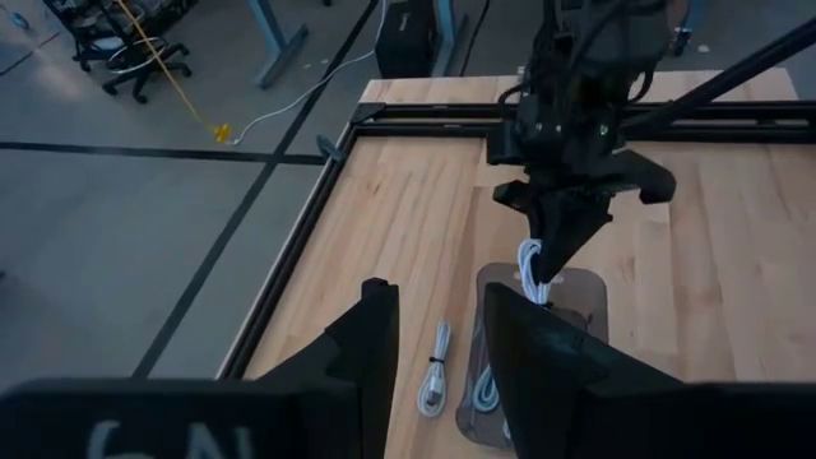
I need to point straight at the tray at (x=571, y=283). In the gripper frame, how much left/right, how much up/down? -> right by 0.172 m and down by 0.158 m
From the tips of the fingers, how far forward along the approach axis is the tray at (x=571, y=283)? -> 0.326 m
